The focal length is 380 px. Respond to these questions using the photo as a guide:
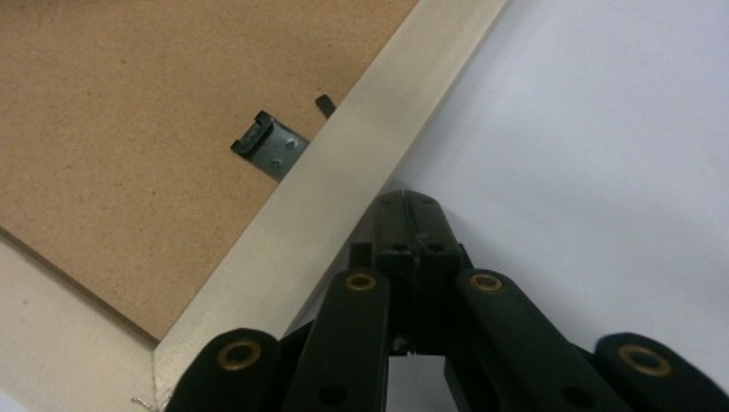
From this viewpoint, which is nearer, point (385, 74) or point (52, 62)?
point (385, 74)

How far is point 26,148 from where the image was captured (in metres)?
0.15

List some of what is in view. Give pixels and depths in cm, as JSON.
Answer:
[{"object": "small metal clip", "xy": [267, 145], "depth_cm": 13.6}]

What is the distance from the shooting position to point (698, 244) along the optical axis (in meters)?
0.12

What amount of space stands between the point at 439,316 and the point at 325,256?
1.47 inches

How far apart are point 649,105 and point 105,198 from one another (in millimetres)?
203

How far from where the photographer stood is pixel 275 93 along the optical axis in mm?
147

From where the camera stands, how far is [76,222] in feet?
0.44

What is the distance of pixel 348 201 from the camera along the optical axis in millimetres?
110

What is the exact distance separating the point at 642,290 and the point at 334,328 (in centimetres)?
11.1

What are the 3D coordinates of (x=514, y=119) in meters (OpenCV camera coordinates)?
(0.054, -0.031, 0.133)

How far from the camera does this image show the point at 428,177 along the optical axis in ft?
0.37

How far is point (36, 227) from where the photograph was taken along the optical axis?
133mm

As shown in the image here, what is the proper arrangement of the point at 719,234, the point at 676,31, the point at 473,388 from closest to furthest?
the point at 473,388
the point at 719,234
the point at 676,31

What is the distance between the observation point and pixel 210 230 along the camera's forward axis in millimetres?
128

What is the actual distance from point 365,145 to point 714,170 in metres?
0.12

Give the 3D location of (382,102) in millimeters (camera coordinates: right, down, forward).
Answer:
(6, -35, 125)

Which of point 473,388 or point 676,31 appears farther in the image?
point 676,31
